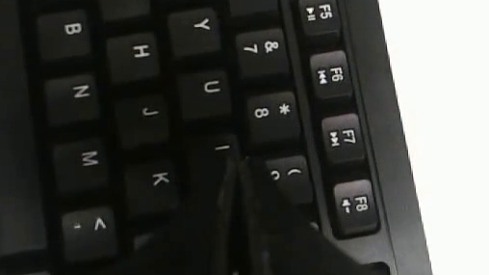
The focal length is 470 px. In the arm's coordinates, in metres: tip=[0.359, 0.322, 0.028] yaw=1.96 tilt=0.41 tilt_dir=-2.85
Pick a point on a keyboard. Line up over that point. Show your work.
Keyboard: at (171, 19)
Going straight down, the gripper lands at: (231, 203)
Offset right in the picture ≈ -0.019 m
Offset up in the picture ≈ 0.054 m
Picture right, in the arm's axes = (cos(yaw), sin(yaw)) = (cos(1.96), sin(1.96)) = (-0.379, 0.925)
Picture up, in the arm's axes = (-sin(yaw), cos(yaw)) = (-0.925, -0.379)
Move = offset right * picture right + offset up * picture up = -0.019 * (-0.379, 0.925) + 0.054 * (-0.925, -0.379) = (-0.043, -0.038) m
New position = tip + move = (0.359, 0.322) + (-0.043, -0.038) = (0.316, 0.284) m
Distance to move = sqrt((-0.043)^2 + (-0.038)^2) = 0.057 m
Lined up to begin with (within 0.02 m)? 0.057 >= 0.02, so no
